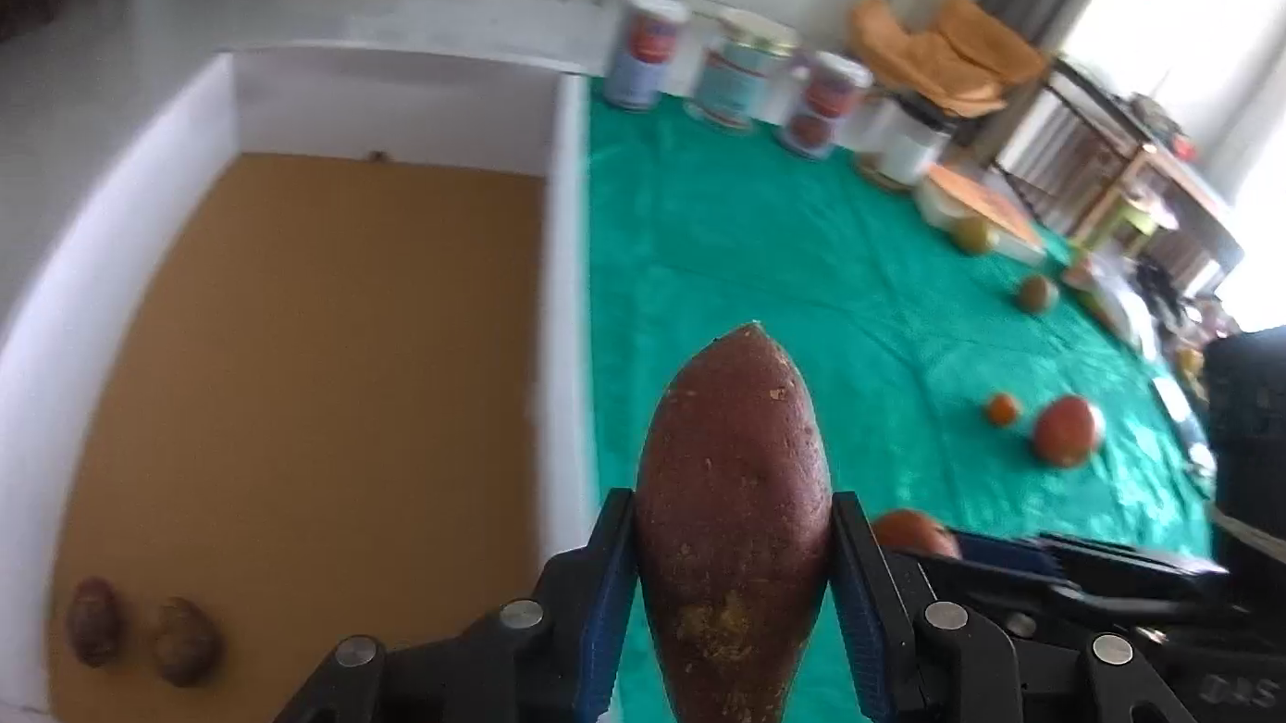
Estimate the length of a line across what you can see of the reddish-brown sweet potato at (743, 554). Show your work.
Physical span ≈ 3.7 cm
Endpoints: (638, 568), (831, 544)
Apparent span = √((831 - 638)² + (568 - 544)²) = 194 px
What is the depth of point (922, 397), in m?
0.449
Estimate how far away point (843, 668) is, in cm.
28.0
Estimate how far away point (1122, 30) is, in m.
1.949
